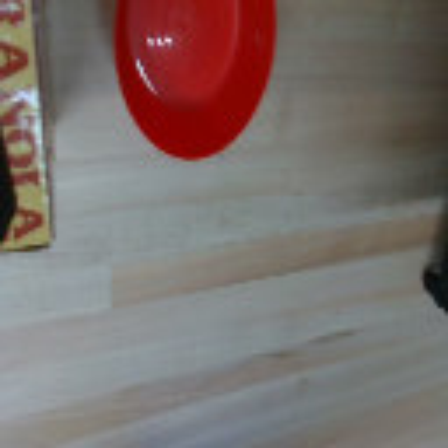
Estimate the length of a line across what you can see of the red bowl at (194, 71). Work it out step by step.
True size ≈ 11.3 cm
Opposite edges: (120, 80), (267, 80)
Apparent size = 267 - 120 = 147 px
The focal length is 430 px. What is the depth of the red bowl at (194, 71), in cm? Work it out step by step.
Distance = focal length × true size / apparent size = 430 × 11.3 / 147 = 33.1 cm
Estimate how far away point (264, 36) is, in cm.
34.4
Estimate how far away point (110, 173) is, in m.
0.349
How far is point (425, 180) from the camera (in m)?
0.477
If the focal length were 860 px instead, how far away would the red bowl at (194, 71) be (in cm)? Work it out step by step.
Distance = focal length × true size / apparent size = 860 × 11.3 / 147 = 66.1 cm
